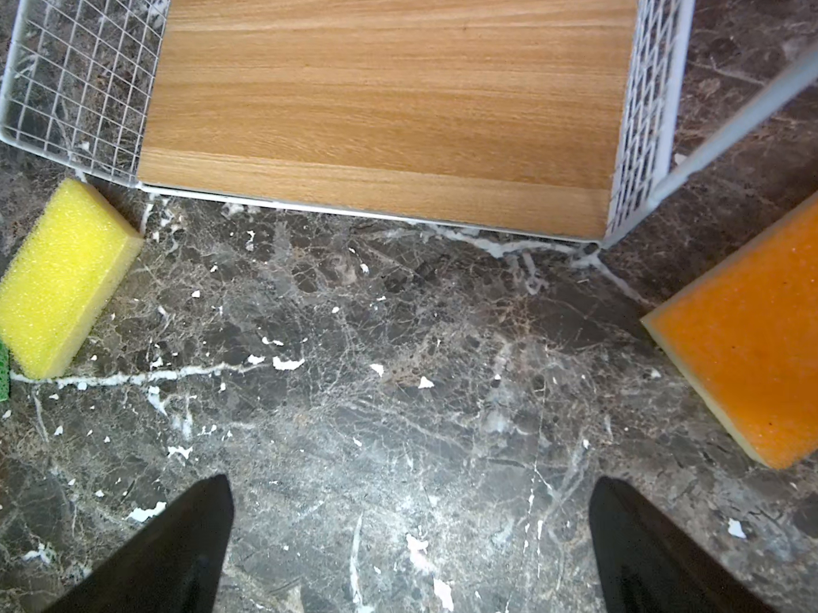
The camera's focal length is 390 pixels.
- Please estimate the real-world length of the yellow sponge located at (x=79, y=249), taking its longest visible dimension. Measure in m. Digits only.
= 0.120
